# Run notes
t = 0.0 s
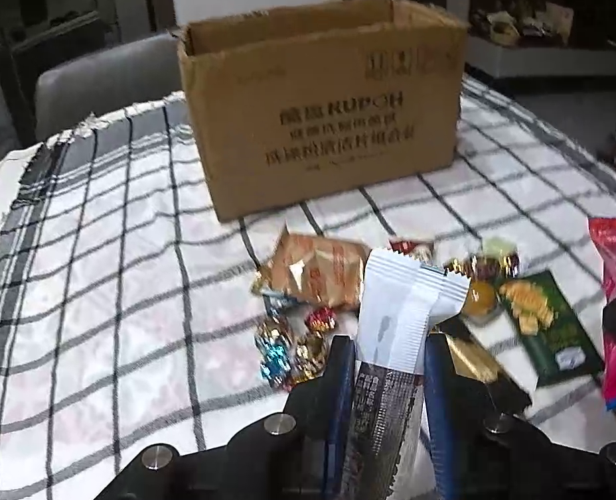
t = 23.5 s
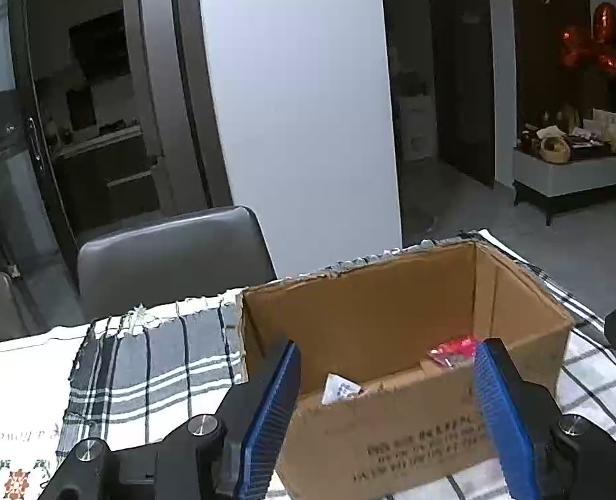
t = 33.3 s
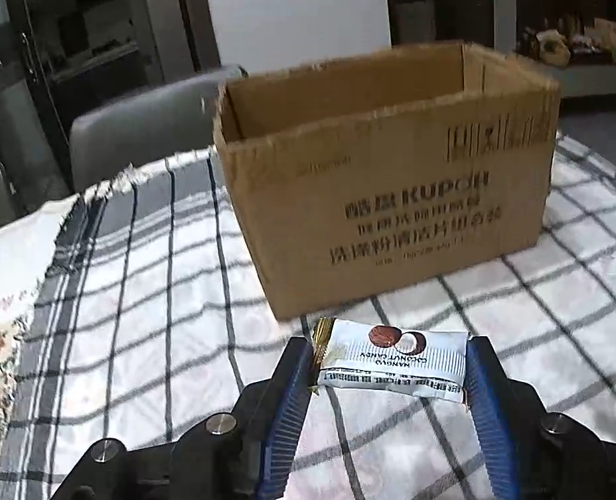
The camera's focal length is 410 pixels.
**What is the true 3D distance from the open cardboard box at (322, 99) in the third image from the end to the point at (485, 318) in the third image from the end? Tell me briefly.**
Somewhere around 8.0 inches.

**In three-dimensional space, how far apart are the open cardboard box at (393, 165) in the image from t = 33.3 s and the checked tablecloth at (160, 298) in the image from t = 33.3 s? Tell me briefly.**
Straight line: 10.1 inches.

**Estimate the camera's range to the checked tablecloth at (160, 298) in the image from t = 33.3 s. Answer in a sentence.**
The camera is 14.8 inches from the checked tablecloth at (160, 298) in the image from t = 33.3 s.

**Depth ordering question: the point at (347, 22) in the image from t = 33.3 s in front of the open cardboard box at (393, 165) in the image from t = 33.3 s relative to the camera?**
No.

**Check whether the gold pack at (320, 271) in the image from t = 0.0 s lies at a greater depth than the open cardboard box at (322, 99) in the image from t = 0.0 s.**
No.

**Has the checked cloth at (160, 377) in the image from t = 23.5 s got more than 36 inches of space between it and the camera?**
No.

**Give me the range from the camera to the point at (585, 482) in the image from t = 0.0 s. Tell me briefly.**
About 2.2 inches.

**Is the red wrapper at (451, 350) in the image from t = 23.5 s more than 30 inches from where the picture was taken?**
No.

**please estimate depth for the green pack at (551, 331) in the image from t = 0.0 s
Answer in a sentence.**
It's 8.7 inches away.

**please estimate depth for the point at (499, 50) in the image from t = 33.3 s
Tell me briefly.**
Estimated at 90.2 inches.

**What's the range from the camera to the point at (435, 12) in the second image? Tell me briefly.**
Approximately 113.2 inches.

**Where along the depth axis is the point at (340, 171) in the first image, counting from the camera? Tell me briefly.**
About 14.0 inches from the camera.

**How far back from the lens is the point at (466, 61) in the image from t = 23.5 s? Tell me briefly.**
Roughly 104.9 inches from the viewpoint.

